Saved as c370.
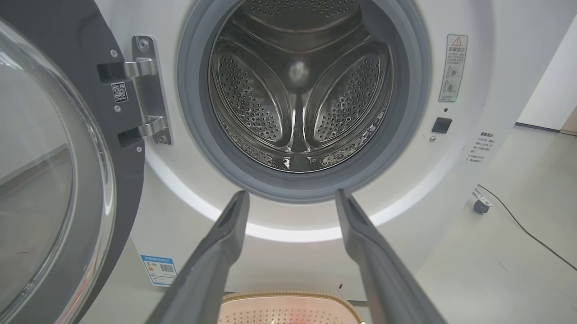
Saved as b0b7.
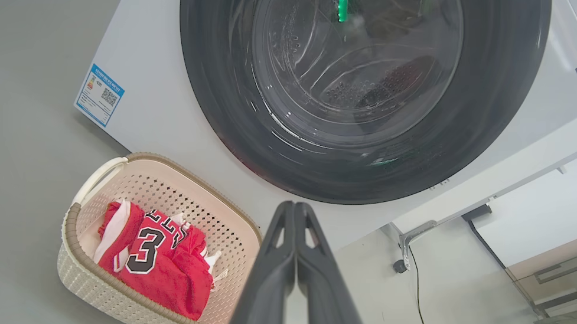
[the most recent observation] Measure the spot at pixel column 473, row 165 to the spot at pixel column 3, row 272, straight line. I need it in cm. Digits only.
68.3
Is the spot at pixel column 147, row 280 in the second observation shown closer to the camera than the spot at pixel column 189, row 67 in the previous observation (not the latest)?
no
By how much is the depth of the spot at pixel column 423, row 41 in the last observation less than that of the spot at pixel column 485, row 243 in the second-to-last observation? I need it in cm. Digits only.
37.4
